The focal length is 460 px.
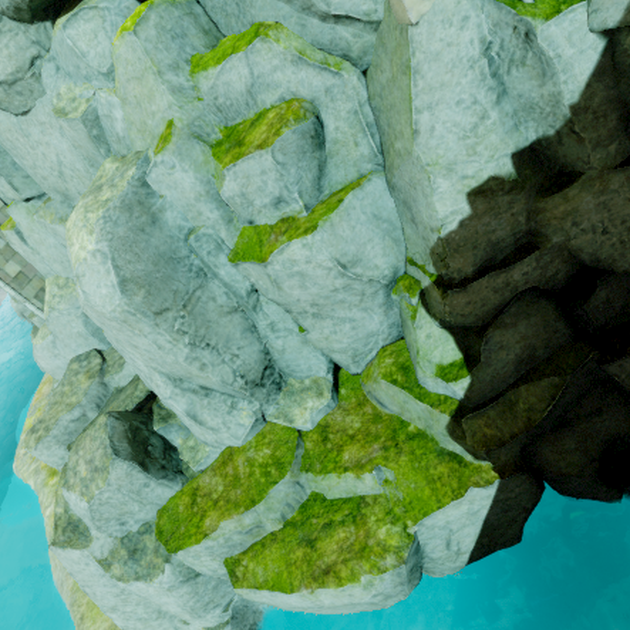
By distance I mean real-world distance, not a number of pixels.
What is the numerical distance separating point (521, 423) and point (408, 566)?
2.81m

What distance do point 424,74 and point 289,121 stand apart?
6.07 feet

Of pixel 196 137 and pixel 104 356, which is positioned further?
pixel 104 356

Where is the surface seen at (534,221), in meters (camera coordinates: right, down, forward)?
(2.60, -1.11, 5.94)

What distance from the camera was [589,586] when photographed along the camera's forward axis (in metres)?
7.95

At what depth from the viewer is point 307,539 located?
7.66 meters

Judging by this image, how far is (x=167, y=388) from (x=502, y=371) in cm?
569

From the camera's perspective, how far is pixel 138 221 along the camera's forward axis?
710 centimetres

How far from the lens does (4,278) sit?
1373 centimetres

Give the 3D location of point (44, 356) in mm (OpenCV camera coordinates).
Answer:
(-9219, 1414, 14475)

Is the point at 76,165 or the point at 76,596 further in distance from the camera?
the point at 76,596

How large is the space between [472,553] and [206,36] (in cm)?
953

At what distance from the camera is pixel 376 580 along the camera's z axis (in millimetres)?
6861

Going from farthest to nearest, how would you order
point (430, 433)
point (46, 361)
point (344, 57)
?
point (46, 361) > point (430, 433) > point (344, 57)

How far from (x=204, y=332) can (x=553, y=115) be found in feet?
18.5

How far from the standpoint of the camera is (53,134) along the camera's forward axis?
925 centimetres

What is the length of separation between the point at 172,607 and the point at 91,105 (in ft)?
31.7

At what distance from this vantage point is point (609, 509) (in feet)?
28.2

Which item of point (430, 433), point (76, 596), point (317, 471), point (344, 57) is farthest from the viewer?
point (76, 596)

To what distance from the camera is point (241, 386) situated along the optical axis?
326 inches

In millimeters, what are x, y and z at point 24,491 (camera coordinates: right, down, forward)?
(-14337, 8708, 20442)

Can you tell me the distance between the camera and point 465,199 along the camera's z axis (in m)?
5.73
